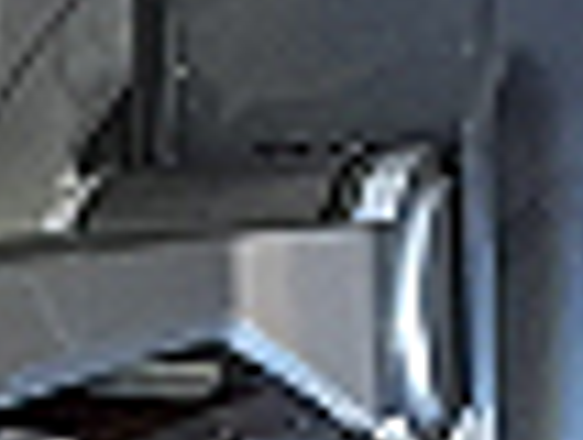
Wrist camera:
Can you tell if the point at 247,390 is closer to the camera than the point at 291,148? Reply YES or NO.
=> YES
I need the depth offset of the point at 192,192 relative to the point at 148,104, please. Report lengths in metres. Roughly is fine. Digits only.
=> -0.12
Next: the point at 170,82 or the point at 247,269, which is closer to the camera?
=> point at 247,269
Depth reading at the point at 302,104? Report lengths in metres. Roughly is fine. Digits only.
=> 0.51
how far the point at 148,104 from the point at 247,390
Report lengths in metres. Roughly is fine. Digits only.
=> 0.25
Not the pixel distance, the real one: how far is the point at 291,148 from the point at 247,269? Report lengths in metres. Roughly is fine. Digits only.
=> 0.22
